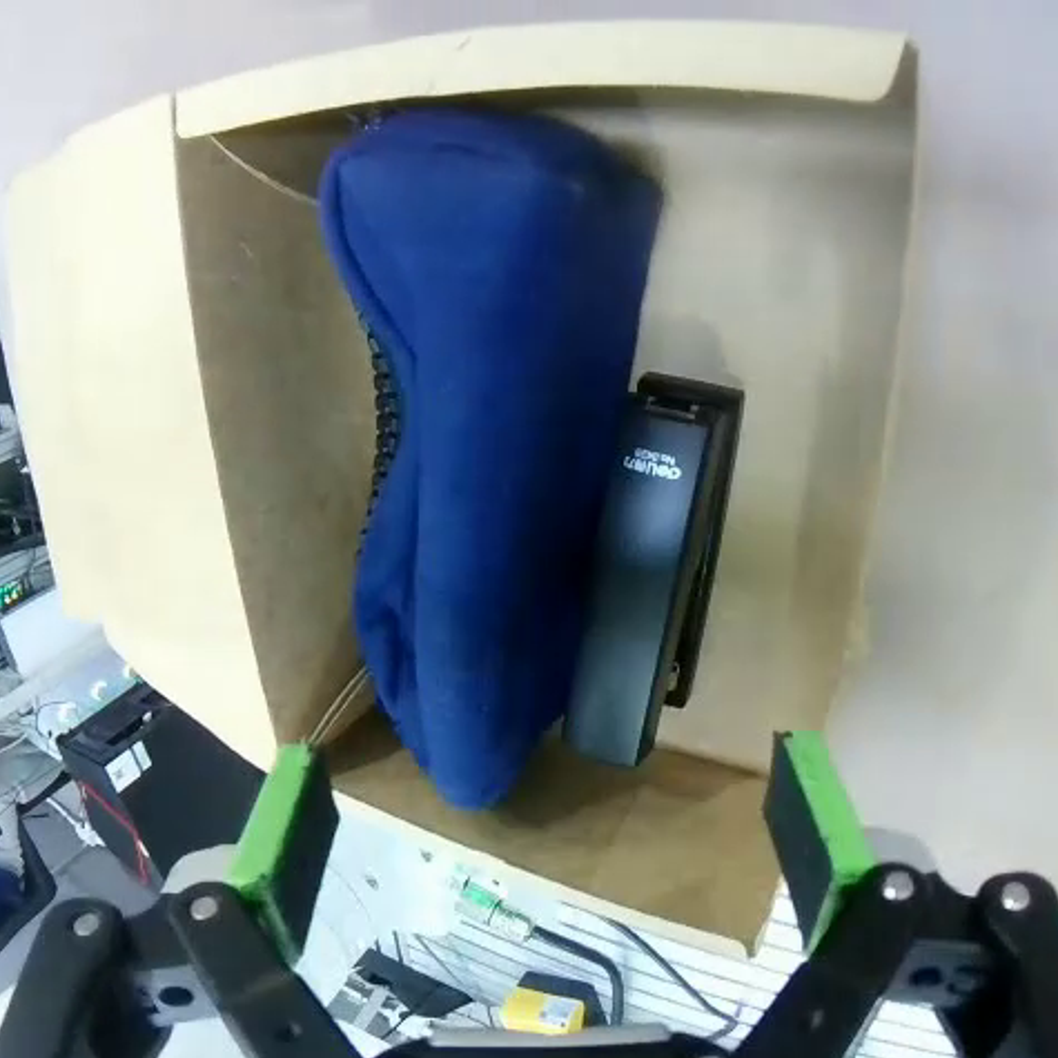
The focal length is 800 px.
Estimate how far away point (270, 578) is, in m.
0.262
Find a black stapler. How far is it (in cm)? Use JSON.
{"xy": [653, 569], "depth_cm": 20.8}
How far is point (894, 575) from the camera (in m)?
0.233
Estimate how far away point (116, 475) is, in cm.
28.7
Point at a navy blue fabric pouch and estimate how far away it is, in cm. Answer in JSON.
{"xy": [488, 402], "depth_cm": 17.7}
